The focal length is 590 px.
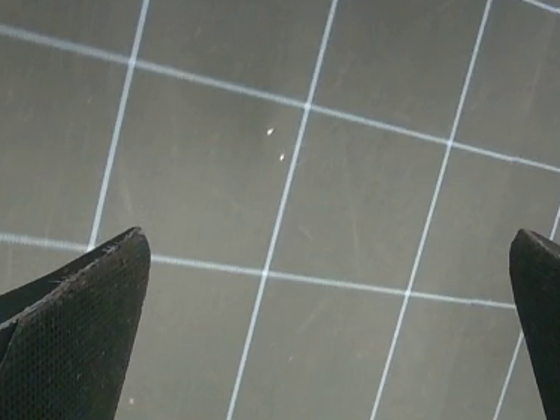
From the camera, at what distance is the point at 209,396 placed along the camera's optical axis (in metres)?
0.390

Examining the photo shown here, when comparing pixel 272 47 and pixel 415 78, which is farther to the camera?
pixel 415 78

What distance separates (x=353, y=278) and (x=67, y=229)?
179 mm

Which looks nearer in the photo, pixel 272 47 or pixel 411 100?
pixel 272 47

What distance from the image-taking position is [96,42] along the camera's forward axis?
0.323 metres

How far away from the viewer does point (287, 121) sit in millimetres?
358

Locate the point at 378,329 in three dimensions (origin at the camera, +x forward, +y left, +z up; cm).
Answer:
(41.0, -6.9, -8.3)

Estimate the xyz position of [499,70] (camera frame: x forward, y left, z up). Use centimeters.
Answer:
(38.5, -15.1, 9.5)

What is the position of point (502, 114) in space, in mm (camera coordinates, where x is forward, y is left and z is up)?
(393, -156, 67)

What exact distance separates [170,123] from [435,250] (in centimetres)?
19.9

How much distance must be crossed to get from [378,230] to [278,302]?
81 mm

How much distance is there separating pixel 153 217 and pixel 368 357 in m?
0.179

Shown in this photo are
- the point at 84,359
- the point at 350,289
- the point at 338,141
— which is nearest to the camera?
the point at 84,359

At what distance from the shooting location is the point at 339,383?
41.2cm

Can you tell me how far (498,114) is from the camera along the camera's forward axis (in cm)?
39.3

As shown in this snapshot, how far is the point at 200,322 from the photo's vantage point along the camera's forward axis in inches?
14.82

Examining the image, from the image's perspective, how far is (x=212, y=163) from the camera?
354 millimetres

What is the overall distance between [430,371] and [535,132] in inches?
7.51

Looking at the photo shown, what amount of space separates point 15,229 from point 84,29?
11.5cm

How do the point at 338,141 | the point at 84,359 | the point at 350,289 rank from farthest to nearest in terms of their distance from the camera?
the point at 350,289 > the point at 338,141 > the point at 84,359

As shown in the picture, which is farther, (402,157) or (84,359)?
(402,157)

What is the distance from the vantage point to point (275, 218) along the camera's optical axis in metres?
0.372

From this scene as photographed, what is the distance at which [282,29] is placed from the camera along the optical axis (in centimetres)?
34.4
